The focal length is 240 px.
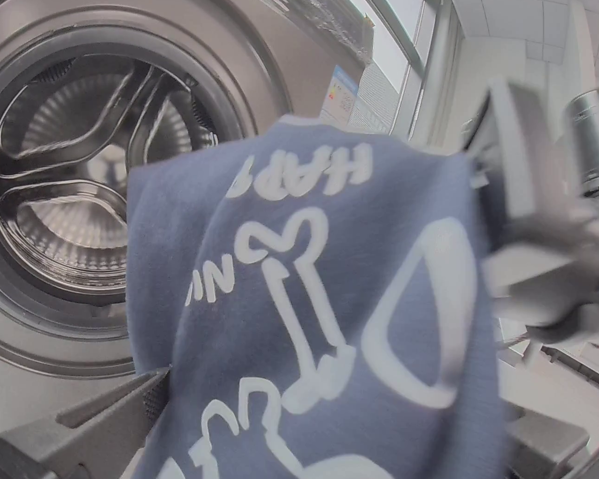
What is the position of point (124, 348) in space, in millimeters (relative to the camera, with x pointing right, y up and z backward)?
(-218, -136, -239)

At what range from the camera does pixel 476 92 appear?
1877 millimetres

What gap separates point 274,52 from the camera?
0.792ft

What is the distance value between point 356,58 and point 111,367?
22.07 inches

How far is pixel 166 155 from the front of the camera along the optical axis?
0.468m

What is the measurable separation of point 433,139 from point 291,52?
7.078 ft

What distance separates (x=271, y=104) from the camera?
273 millimetres

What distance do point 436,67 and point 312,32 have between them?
7.557 feet

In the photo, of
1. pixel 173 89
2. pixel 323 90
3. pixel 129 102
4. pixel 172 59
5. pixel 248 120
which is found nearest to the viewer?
pixel 172 59

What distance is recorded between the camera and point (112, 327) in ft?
0.725

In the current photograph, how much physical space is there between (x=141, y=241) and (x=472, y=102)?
9.526 feet

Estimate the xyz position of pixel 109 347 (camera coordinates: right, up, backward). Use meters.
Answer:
(-0.230, -0.131, -0.225)

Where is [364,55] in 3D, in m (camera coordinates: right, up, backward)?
(0.106, 0.292, -0.320)

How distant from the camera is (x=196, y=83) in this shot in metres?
0.209

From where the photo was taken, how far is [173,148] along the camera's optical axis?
1.575 ft

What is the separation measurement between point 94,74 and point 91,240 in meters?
0.340

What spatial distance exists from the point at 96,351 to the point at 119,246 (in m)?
0.309

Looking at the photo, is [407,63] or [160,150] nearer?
[160,150]

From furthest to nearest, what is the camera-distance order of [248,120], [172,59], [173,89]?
[173,89] > [248,120] > [172,59]

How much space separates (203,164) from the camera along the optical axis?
0.088m

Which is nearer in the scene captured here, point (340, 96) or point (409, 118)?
point (340, 96)

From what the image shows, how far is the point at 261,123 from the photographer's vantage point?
0.908 ft

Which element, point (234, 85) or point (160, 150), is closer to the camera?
point (234, 85)
